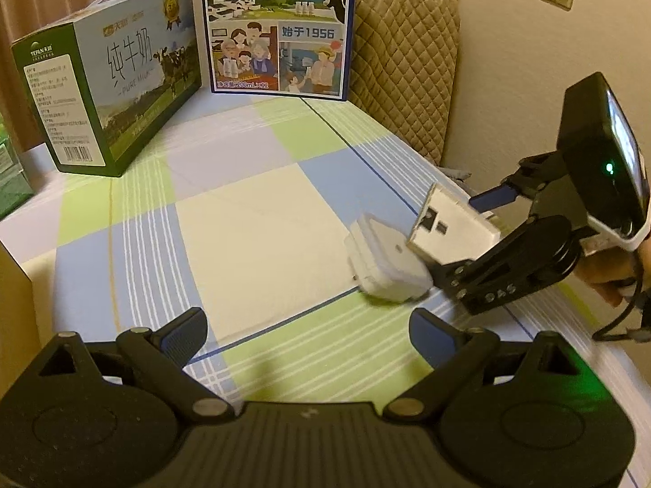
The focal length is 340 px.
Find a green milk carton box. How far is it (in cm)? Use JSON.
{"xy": [106, 93], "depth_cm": 30.4}
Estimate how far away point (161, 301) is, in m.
0.25
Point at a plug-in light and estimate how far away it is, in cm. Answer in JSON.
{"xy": [387, 265], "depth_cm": 22.9}
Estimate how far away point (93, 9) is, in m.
0.26
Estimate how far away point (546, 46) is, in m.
0.52
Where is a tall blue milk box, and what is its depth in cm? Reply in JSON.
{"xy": [276, 21], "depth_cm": 41.8}
